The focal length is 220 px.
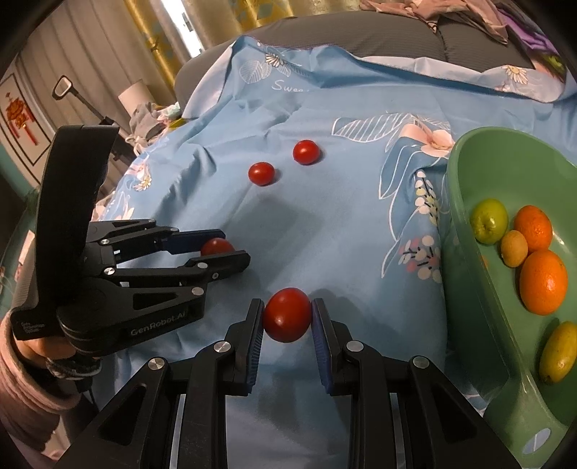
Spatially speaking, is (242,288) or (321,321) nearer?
(321,321)

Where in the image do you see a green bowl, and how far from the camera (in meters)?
(465, 231), 0.062 meters

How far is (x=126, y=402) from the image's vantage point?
43mm

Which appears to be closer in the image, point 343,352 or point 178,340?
point 343,352

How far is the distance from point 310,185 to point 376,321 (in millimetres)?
146

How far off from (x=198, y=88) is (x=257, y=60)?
0.189m

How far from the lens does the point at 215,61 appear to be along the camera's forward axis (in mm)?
406

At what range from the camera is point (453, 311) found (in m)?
0.080

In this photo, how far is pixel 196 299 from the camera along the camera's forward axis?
0.355 ft

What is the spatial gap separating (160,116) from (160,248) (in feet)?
2.300

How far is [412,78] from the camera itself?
0.311m

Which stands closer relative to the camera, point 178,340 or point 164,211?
point 178,340

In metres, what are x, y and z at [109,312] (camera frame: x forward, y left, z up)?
(0.073, 0.079, -0.029)

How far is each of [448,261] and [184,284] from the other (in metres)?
0.147

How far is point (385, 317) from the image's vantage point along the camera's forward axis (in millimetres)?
115

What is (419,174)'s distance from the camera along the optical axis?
141 mm

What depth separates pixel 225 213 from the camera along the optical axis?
0.232m

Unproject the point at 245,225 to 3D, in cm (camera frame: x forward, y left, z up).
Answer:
(21.2, 4.0, 2.2)
